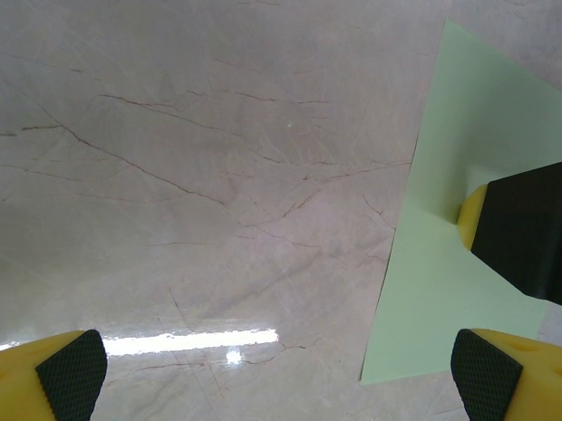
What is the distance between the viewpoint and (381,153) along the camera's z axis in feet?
0.568

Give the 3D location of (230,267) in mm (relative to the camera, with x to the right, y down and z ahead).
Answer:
(-20, 23, 144)

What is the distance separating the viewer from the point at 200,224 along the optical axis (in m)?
0.134

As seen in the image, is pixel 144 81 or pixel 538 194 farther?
pixel 538 194

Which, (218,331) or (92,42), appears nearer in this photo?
(92,42)

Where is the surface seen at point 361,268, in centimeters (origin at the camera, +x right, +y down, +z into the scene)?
(4.1, 2.9, 18.1)

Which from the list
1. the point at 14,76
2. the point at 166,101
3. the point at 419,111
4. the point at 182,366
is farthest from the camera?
the point at 419,111

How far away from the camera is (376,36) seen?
160mm

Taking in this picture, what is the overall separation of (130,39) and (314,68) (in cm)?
7.1

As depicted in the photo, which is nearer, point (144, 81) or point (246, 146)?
point (144, 81)

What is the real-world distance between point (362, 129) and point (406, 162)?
0.114 feet

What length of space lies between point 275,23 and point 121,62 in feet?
0.193

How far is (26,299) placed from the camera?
110 millimetres

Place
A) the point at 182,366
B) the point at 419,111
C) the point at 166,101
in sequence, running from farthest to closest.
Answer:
the point at 419,111
the point at 182,366
the point at 166,101

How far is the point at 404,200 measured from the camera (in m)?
0.187

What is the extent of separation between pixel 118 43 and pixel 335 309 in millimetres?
145

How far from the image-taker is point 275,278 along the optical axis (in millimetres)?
155

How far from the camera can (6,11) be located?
0.096 metres

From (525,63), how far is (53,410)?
278mm

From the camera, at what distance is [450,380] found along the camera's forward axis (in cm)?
23.9

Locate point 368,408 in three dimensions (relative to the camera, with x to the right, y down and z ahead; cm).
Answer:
(5.1, 11.5, 20.5)

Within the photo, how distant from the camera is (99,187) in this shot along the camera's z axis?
11.5cm

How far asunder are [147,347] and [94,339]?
0.048 metres
